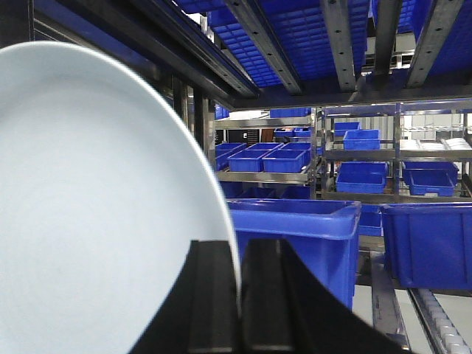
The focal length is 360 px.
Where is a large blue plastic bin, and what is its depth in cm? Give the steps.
Pixel: (428, 235)
Edges: (426, 203), (426, 287)
Apparent span = 287 - 203 = 84 px
Real span ≈ 17.5 cm
Depth = focal length * real span / apparent span = 360 * 17.5 / 84 = 75.0 cm
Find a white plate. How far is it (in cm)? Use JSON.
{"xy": [108, 186], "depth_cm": 15.8}
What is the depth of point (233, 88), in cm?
100.7
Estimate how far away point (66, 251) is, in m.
0.165
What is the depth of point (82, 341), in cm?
16.1
